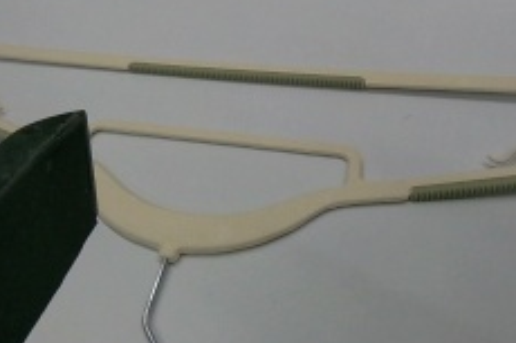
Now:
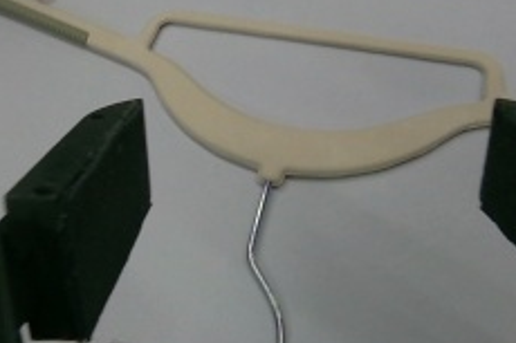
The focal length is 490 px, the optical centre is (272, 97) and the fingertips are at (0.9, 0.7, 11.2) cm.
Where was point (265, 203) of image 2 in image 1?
[162, 277]
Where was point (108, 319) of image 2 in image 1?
out of view
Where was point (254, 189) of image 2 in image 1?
[154, 266]
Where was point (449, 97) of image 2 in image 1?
[318, 183]
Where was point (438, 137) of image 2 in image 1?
[307, 216]
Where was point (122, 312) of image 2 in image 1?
out of view
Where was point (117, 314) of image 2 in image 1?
out of view
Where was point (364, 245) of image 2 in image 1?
[239, 309]
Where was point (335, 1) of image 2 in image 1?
[236, 107]
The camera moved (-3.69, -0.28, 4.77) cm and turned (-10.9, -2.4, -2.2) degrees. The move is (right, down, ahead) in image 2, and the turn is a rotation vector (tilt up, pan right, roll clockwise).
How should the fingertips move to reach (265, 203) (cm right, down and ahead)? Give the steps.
In image 1: (162, 277)
Lens distortion: small
With the camera's turn undone = (162, 277) rotated by (10.9, 2.4, 2.2) degrees = (183, 172)
Shift in x = 183 - 265 = -82 px
Pixels from centre = 183 - 272 = -89 px
Depth = (focal length · move right - pixels from centre · move ahead) / shift = (490 · (-3.69) - (-89) · 4.77) / (-82) = (-1808.1 - (-424.53)) / (-82) = -1383.57 / (-82) = 16.9 cm
Right of the camera = (x - centre x) · depth / focal length = (265 - 272) · 16.9 / 490 = -0.2 cm
Down from the camera = (y - centre y) · depth / focal length = (203 - 97) · 16.9 / 490 = 3.7 cm
From the fingertips = (right, down, depth) - fingertips = (-0.2, 3.7, 16.9) - (0.9, 0.7, 11.2) = (-1.1, 3.0, 5.7) cm
If I closed now, would that point be between the fingertips? no
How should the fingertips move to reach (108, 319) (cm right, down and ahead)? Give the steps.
In image 1: out of view, so can't triangulate
Depth by eye ≈ 15.0 cm
Right of the camera = (x - centre x) · depth / focal length = (108 - 272) · 15.0 / 490 = -5.0 cm
Down from the camera = (y - centre y) · depth / focal length = (319 - 97) · 15.0 / 490 = 6.8 cm
From the fingertips = (right, down, depth) - fingertips = (-5.0, 6.8, 15.0) - (0.9, 0.7, 11.2) = (-5.9, 6.1, 3.8) cm
If I closed now, would that point be between the fingertips? no
